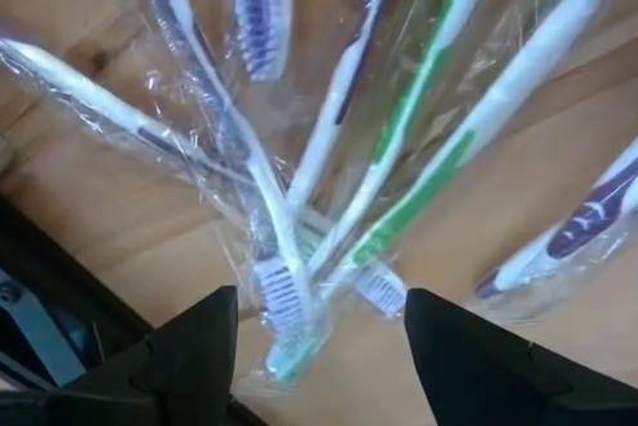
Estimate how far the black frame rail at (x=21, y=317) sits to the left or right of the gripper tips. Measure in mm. About 110 mm to the left, I think.
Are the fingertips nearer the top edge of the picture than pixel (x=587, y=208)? No.
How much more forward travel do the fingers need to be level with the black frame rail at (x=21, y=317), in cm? About 4 cm, forward only.
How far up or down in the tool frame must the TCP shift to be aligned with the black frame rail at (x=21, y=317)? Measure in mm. Move 28 mm down.
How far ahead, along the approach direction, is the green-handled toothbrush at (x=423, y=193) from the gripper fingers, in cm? Close to 4 cm.
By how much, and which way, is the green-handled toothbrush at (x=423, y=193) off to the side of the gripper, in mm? It's 37 mm to the right.
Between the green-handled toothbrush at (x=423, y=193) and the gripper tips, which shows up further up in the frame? In the frame, the green-handled toothbrush at (x=423, y=193) appears further up.
